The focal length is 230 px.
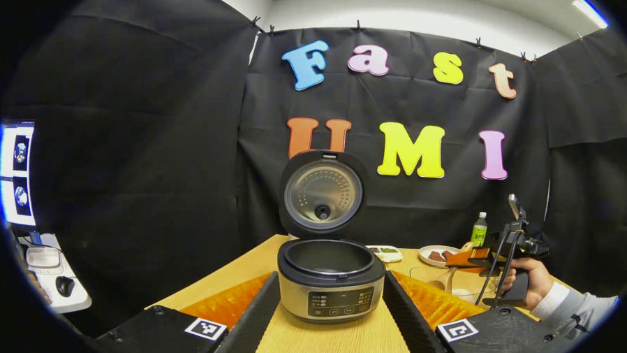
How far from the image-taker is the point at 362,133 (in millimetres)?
1072

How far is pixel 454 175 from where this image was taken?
0.95 m

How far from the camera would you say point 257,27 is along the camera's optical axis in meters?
1.12

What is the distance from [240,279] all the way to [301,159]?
0.40 m

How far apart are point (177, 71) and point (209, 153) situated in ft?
1.57

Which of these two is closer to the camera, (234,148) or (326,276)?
(326,276)

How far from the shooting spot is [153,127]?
723 millimetres

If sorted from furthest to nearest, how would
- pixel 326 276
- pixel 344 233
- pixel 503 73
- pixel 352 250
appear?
pixel 503 73 → pixel 344 233 → pixel 352 250 → pixel 326 276

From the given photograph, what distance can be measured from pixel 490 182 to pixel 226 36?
66.90 inches

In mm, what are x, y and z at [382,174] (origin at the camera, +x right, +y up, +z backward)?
(334, 11, -1037)

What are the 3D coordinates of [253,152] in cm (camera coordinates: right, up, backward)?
(-31.4, 14.3, -112.7)

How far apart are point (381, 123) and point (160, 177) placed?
1.07m

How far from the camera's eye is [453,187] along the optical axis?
3.126ft

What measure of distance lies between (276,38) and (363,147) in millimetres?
986

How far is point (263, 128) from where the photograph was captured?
3.731 ft

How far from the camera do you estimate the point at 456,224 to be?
37.08 inches

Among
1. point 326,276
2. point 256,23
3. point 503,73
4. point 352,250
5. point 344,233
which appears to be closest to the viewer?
point 326,276

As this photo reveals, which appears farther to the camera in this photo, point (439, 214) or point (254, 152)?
point (254, 152)

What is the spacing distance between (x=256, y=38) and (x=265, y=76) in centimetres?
35.9

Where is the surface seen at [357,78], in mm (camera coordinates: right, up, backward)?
(225, 600, -1077)

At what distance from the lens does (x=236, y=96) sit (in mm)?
1090

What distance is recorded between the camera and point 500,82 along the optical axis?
2.820 feet
